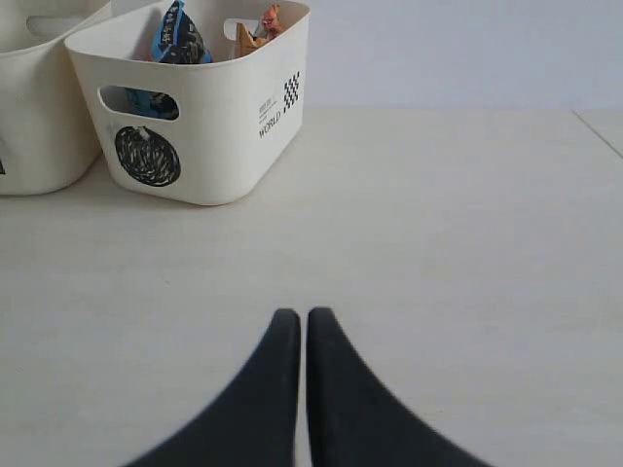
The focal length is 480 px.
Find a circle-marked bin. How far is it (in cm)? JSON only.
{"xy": [206, 158], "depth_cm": 42.9}
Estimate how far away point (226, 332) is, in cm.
34.2
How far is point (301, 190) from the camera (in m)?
0.49
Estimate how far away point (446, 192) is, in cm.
49.3
